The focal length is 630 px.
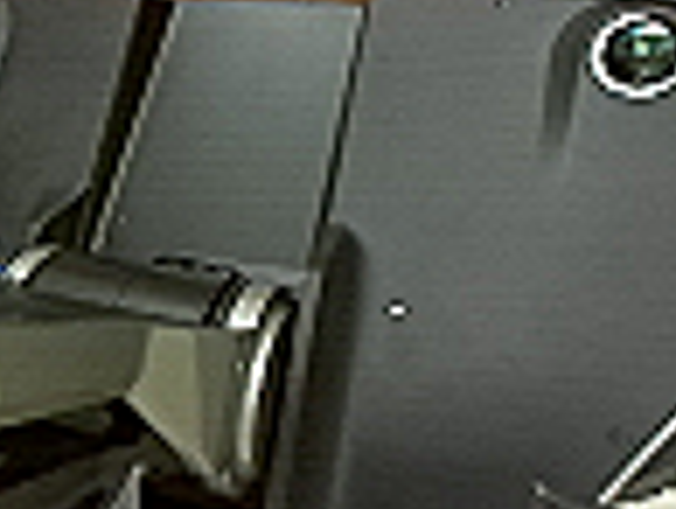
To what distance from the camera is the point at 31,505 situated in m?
0.21

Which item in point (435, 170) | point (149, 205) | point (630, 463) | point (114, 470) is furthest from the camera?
point (149, 205)

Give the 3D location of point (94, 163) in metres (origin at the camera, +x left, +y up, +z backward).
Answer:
(0.190, 0.071, -0.467)

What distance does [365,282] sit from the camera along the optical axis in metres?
0.42

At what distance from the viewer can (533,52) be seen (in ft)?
1.46

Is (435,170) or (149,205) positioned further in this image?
(149,205)

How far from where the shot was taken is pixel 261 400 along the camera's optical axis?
0.34 metres

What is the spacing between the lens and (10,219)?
0.47 metres

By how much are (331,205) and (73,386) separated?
0.25 metres

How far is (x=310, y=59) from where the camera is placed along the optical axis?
50.4 centimetres

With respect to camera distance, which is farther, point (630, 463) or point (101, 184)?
point (101, 184)

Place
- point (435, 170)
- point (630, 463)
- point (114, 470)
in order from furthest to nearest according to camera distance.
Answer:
point (435, 170) → point (630, 463) → point (114, 470)

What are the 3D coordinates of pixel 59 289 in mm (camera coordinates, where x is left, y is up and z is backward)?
(160, -21, -345)

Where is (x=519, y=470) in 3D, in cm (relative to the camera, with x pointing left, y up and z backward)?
(-10.4, -12.7, -39.7)

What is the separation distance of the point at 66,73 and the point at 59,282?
227 mm

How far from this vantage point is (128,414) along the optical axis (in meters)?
0.27

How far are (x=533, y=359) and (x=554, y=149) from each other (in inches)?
5.32

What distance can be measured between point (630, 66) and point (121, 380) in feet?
1.20

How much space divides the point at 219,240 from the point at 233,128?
0.10 meters

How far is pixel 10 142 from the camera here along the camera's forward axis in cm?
48.3

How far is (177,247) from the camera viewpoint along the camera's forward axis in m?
0.47

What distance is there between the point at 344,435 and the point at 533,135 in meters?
0.23

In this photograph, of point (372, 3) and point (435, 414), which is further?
point (372, 3)
